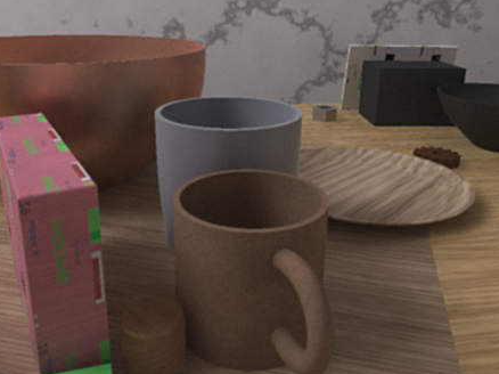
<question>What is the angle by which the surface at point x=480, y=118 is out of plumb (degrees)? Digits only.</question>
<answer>31</answer>
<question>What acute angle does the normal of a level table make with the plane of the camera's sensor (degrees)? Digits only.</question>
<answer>22</answer>
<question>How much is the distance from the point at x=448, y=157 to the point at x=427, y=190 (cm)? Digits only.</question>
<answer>8</answer>
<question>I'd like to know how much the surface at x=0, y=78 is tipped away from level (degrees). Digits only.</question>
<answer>89</answer>
